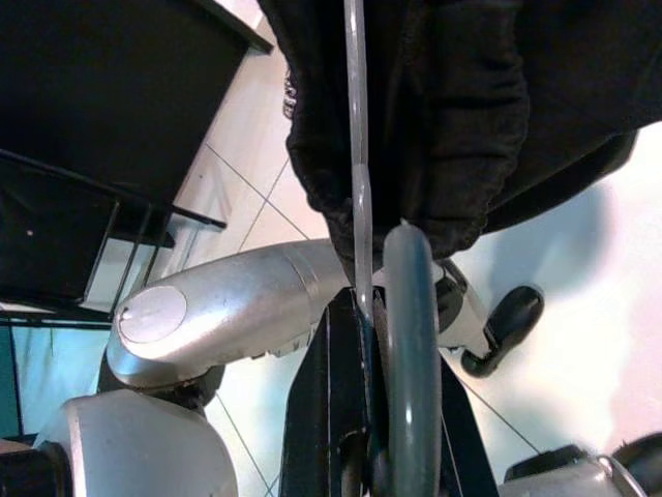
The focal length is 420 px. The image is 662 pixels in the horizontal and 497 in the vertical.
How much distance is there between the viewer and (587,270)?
2.129 ft

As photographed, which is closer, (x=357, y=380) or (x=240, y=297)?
(x=357, y=380)

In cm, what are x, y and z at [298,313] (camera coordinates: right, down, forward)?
(-2.7, 5.7, 33.7)

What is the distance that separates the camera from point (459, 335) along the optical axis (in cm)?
55.2

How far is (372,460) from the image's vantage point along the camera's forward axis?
64mm

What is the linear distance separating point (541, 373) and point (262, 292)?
55.6 cm

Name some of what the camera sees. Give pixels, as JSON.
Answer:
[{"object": "grey hanger bar", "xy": [411, 341]}]

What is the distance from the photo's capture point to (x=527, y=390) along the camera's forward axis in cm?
68.8

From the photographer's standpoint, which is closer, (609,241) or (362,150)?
(362,150)

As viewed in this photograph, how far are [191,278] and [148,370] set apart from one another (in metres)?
0.073

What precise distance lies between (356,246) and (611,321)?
67.3 centimetres

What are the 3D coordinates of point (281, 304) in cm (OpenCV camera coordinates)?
(-3.9, 4.9, 32.8)

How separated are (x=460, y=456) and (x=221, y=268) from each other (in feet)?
0.953

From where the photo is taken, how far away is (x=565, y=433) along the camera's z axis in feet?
2.128

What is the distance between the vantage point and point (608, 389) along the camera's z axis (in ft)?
2.016

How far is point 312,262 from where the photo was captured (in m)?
0.357

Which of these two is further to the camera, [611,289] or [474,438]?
[611,289]

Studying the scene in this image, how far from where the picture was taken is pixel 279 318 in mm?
329
